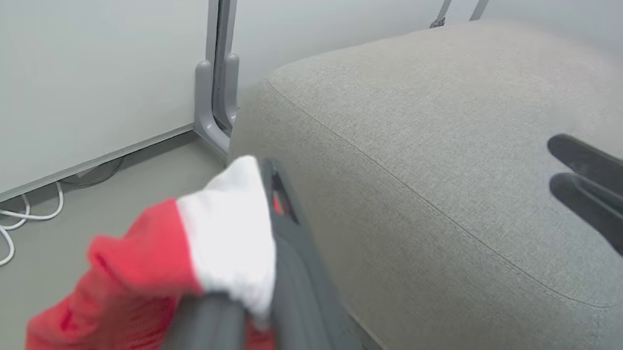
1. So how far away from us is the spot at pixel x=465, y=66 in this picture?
65.3cm
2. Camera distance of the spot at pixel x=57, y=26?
49.2cm
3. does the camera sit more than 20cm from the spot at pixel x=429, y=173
Yes
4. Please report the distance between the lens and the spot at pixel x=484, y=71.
65.2cm
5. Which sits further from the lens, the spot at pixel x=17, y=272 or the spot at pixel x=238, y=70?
The spot at pixel x=238, y=70
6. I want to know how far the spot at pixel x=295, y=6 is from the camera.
85.7cm
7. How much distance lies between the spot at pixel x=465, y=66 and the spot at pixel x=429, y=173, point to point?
32.0cm
